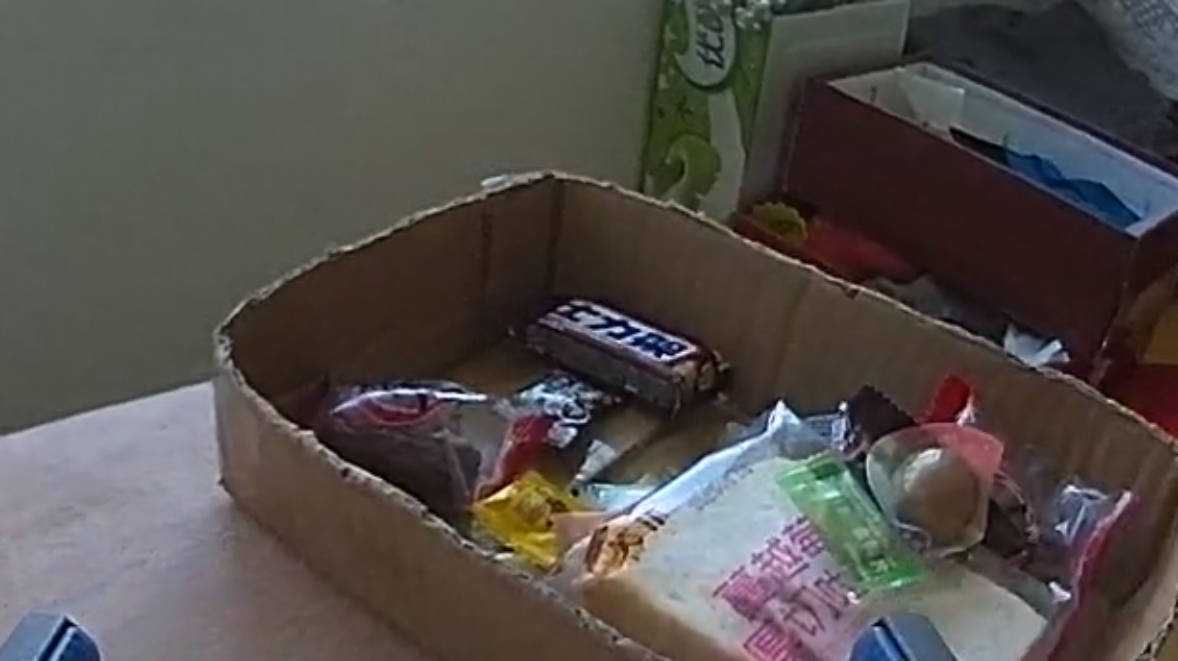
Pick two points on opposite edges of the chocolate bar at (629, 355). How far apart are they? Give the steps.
True size ≈ 6.6 cm
Edges: (539, 316), (712, 391)
Apparent size = √((712 - 539)² + (391 - 316)²) = 189 px
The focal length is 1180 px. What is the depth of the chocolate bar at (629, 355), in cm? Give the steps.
Distance from the camera = focal length · true size / apparent size = 1180 · 6.6 / 189 = 41.2 cm
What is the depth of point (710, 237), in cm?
40.2
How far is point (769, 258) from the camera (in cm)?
39.0
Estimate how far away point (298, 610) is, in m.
0.33
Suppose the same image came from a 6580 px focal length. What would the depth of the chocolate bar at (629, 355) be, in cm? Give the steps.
Distance from the camera = focal length · true size / apparent size = 6580 · 6.6 / 189 = 229.8 cm
